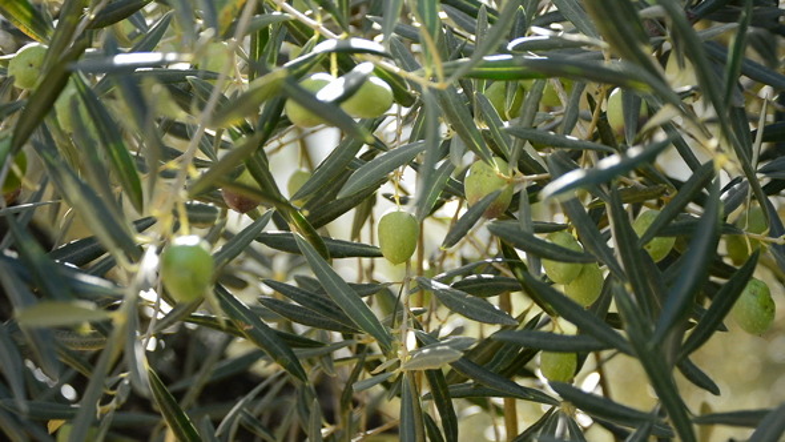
what depth is the unripe olive seen at 186,268 at
Answer:
49.0 cm
How far from the camera would you say the narrow green leaf seen at 692,269 is?
Answer:
51.5 cm
distance from camera to the spot at 640,81?
Answer:
51.4 cm
Could you estimate how far the spot at 325,107 is from the camera?
Answer:
49.3 cm
Which one is more distant from the lens: the spot at 116,228 or the spot at 306,306?
Answer:
The spot at 306,306
how far away is the unripe olive seen at 186,268 from the narrow green leaf seen at 692,269
Answer:
16.3 cm
The spot at 306,306 from the spot at 116,228, distance?
Answer:
22.5 cm
